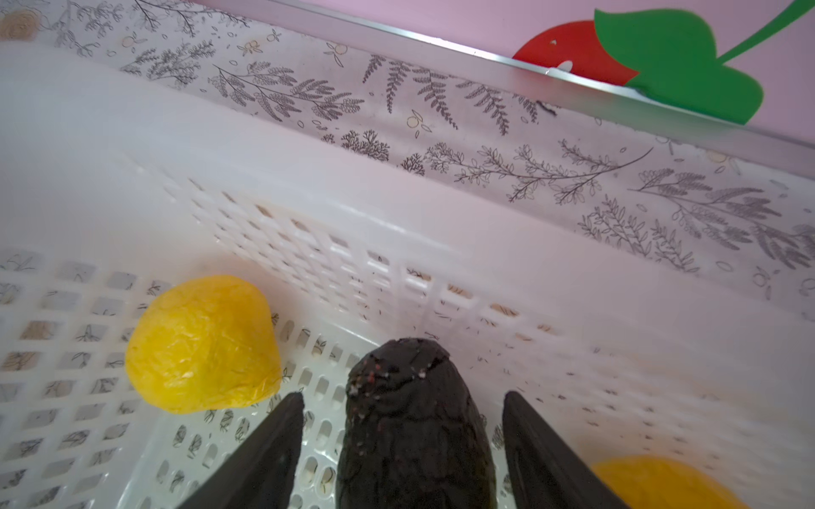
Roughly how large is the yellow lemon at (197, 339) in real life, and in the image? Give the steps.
True size ≈ 4.8 cm
Edges: (185, 282), (212, 408)
Size in the image = √((212 − 185)² + (408 − 282)²) = 129 px
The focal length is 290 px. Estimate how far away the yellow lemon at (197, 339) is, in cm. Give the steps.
Depth = focal length × true size / size in the image = 290 × 4.8 / 129 = 10.8 cm
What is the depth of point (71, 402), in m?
0.113
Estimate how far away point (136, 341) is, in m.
0.104
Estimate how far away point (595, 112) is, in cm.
17.9
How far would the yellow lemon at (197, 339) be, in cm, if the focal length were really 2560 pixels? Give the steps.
Depth = focal length × true size / size in the image = 2560 × 4.8 / 129 = 95.3 cm
